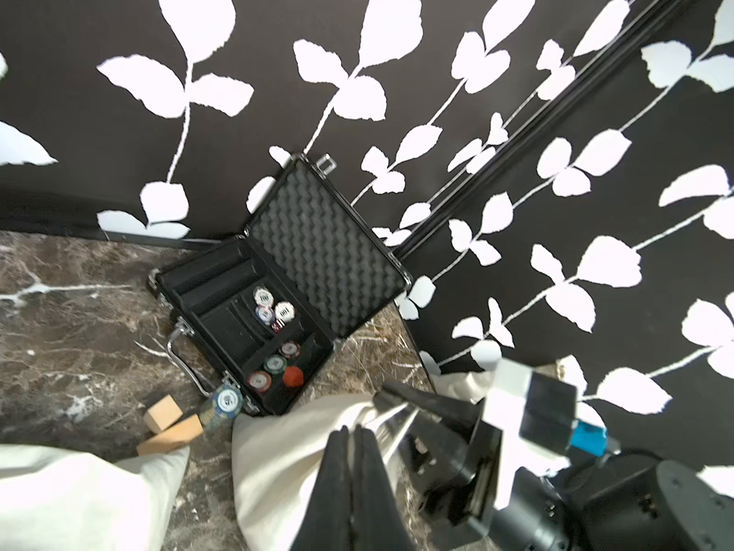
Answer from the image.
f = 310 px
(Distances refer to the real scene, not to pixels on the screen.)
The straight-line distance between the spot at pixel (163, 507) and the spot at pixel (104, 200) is 16.6 inches.
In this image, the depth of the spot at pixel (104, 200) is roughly 18.2 inches.
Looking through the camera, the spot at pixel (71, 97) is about 13.5 inches away.
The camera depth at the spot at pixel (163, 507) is 12.1 inches.
